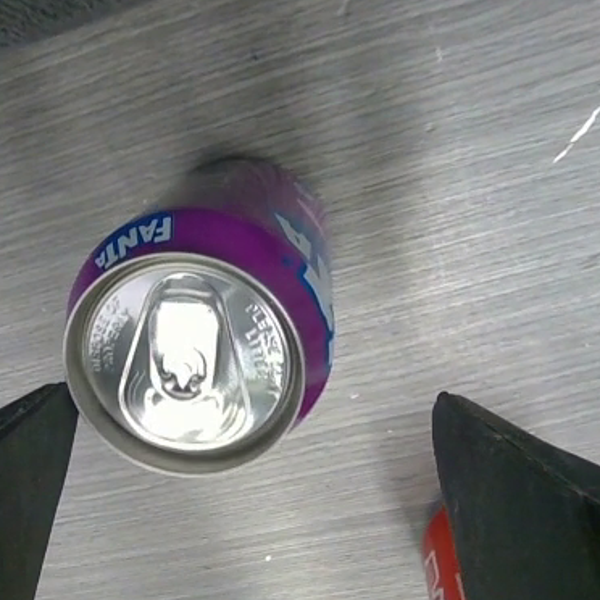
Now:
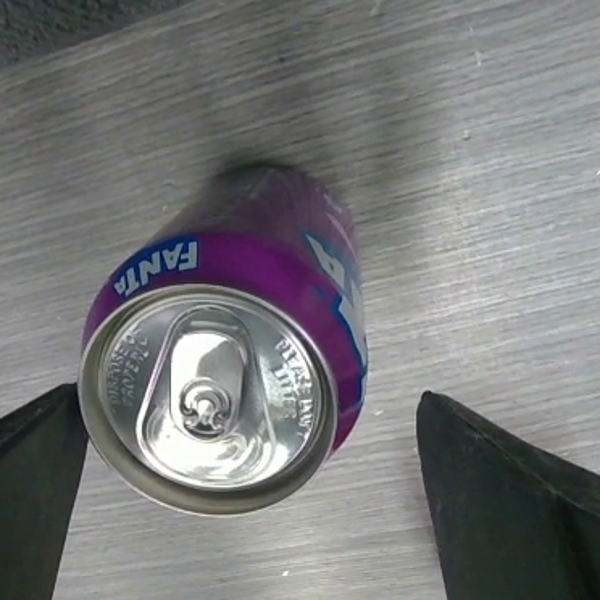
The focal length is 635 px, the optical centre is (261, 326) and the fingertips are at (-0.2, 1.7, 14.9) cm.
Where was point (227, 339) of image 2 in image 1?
[201, 305]
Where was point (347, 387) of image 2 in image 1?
[314, 351]
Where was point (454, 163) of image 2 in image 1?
[419, 154]
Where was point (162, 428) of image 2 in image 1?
[142, 392]
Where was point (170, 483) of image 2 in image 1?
[149, 446]
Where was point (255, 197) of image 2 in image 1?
[228, 184]
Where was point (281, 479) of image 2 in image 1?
[255, 440]
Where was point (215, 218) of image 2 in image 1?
[190, 201]
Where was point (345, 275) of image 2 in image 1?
[312, 249]
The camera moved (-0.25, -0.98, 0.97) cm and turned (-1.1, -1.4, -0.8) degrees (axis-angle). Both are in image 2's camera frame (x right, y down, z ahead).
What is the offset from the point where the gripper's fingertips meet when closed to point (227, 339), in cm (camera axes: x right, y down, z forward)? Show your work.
Match in image 1: (201, 305)
Lens distortion: small
With the camera's turn undone = (201, 305) rotated by (1.1, 1.4, 0.8) degrees = (217, 292)
Shift in y = 292 - 339 = -47 px
Pixels from centre = 292 - 326 = -34 px
Depth = (focal length × move down - pixels from centre × move ahead) / shift = (635 × (-0.98) - (-34) × 0.97) / (-47) = (-622.3 - (-32.98)) / (-47) = -589.32 / (-47) = 12.5 cm
Right of the camera = (x - centre x) × depth / focal length = (227 - 261) × 12.5 / 635 = -0.7 cm
Down from the camera = (y - centre y) × depth / focal length = (339 - 326) × 12.5 / 635 = 0.3 cm
Offset = (right, down, depth) - fingertips = (-0.7, 0.3, 12.5) - (-0.2, 1.7, 14.9) = (-0.5, -1.4, -2.4) cm
Is that point where the fingertips would close? no
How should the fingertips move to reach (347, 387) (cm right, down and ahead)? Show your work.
Match in image 1: (314, 351)
Lens distortion: small
With the camera's turn undone = (314, 351) rotated by (1.1, 1.4, 0.8) degrees = (329, 340)
Shift in y = 340 - 387 = -47 px
Pixels from centre = 340 - 326 = 14 px
Depth = (focal length × move down - pixels from centre × move ahead) / shift = (635 × (-0.98) - 14 × 0.97) / (-47) = (-622.3 - 13.58) / (-47) = -635.88 / (-47) = 13.5 cm
Right of the camera = (x - centre x) × depth / focal length = (347 - 261) × 13.5 / 635 = 1.8 cm
Down from the camera = (y - centre y) × depth / focal length = (387 - 326) × 13.5 / 635 = 1.3 cm
Offset = (right, down, depth) - fingertips = (1.8, 1.3, 13.5) - (-0.2, 1.7, 14.9) = (2.0, -0.4, -1.4) cm
Is that point where the fingertips would close? maybe
